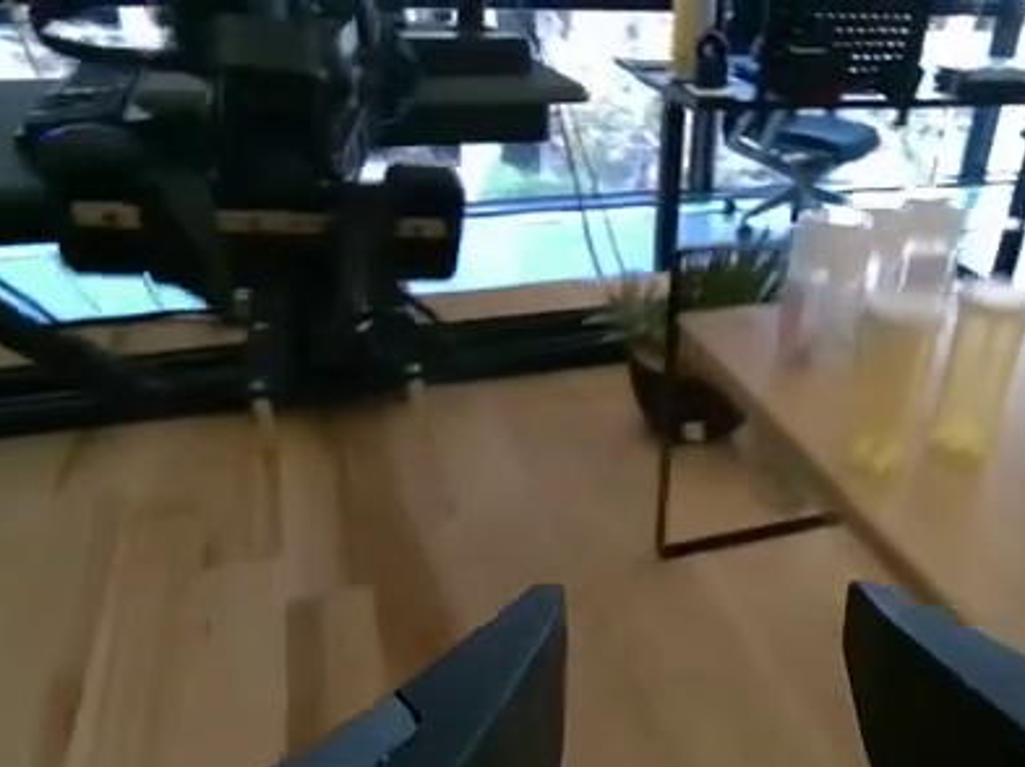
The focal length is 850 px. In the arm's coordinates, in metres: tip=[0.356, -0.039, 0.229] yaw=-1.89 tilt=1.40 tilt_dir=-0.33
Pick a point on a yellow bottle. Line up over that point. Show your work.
Yellow bottle: at (997, 309)
Going straight down, the gripper lands: below the picture
Error right in the picture ~ 0.110 m
Error up in the picture ~ 0.187 m
Picture right, in the arm's axes = (cos(yaw), sin(yaw)) = (cos(-1.89), sin(-1.89)) = (-0.314, -0.949)
Picture up, in the arm's axes = (-sin(yaw), cos(yaw)) = (0.949, -0.314)
Move = error right * picture right + error up * picture up = 0.110 * (-0.314, -0.949) + 0.187 * (0.949, -0.314) = (0.143, -0.163) m
Target = tip + move = (0.356, -0.039) + (0.143, -0.163) = (0.499, -0.202) m
Distance to move = sqrt(0.143**2 + (-0.163)**2) = 0.217 m
Lined up before moving (within 0.02 m)? 0.217 >= 0.02, so no
